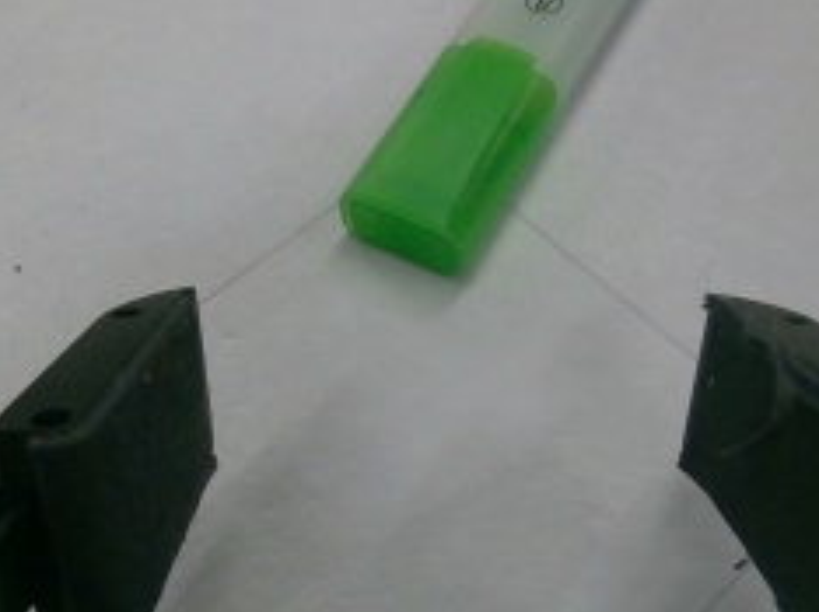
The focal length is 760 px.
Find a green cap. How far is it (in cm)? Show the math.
Location: (439, 180)
Edges: (392, 250), (522, 55)
Size in pixels = sqrt((522 - 392)^2 + (250 - 55)^2) = 234 px
Physical size ≈ 4.3 cm
Depth = focal length * physical size / size in pixels = 760 * 4.3 / 234 = 14.0 cm
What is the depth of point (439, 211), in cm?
12.7
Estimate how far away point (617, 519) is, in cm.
11.7
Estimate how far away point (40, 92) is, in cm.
15.6
